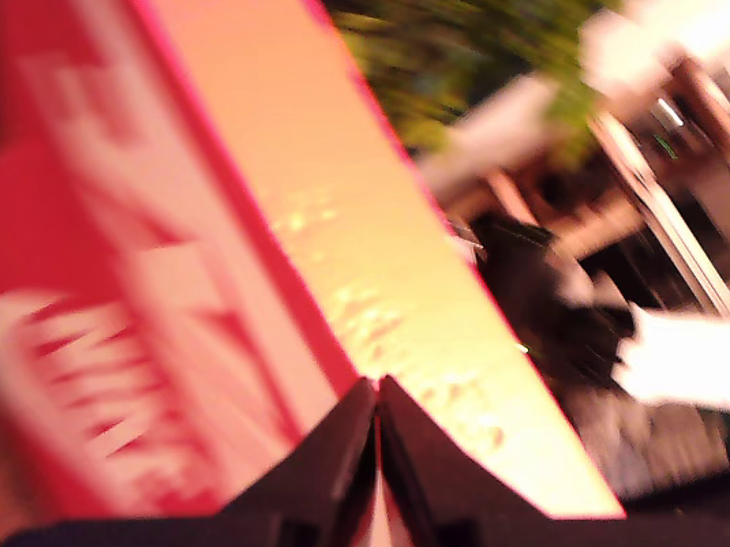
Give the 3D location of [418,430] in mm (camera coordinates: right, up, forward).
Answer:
(9, -26, 104)

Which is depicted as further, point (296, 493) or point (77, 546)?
point (296, 493)

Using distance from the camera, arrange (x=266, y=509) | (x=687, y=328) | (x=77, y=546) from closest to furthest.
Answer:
(x=77, y=546) → (x=266, y=509) → (x=687, y=328)

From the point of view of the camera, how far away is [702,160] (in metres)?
2.200

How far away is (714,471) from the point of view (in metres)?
0.540

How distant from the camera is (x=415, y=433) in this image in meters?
0.103

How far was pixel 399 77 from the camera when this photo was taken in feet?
2.614

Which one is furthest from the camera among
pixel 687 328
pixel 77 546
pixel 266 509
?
pixel 687 328

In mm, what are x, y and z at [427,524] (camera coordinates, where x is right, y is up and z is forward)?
(8, -32, 79)

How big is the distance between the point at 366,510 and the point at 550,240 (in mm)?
390

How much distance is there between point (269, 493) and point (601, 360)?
17.36 inches

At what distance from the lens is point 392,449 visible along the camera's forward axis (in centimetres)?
10.5

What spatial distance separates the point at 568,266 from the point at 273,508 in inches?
17.37

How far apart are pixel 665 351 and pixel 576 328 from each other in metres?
0.067

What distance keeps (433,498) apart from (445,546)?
1.3 centimetres

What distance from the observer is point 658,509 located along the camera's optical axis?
0.547 m

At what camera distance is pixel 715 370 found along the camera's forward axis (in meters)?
0.471

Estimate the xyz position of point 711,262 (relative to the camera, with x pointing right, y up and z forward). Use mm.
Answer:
(1322, 42, 2379)

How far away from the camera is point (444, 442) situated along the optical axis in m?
0.100

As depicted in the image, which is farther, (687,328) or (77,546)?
(687,328)

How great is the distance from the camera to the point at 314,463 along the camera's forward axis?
0.094m

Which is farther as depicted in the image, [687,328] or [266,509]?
[687,328]

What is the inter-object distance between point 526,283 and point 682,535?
16.98 inches
